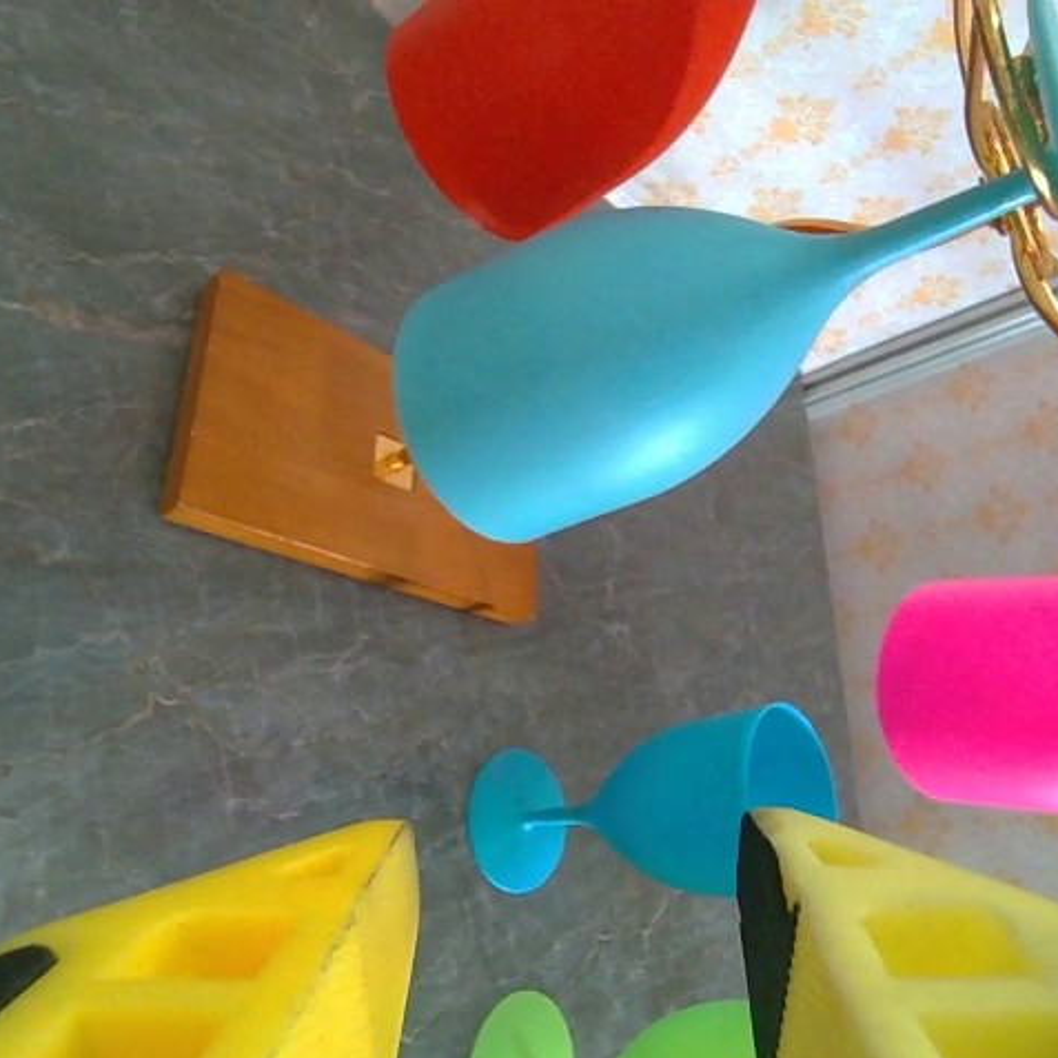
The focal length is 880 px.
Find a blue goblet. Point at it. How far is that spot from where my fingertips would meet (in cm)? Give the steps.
Where the fingertips would meet: pixel (581, 857), depth ≈ 9.4 cm
Blue goblet: pixel (673, 804), depth ≈ 37.2 cm
Forward = object depth - fingertip depth = 37.2 - 9.4 = 27.8 cm
Right of the fingertips ≈ 4.3 cm
Down from the fingertips ≈ 8.0 cm
Distance = sqrt(forward^2 + right^2 + down^2) = sqrt(27.8^2 + 4.3^2 + 8.0^2) = 29.2 cm
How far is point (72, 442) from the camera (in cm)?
34.6
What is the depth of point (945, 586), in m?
0.310
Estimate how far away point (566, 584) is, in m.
0.562
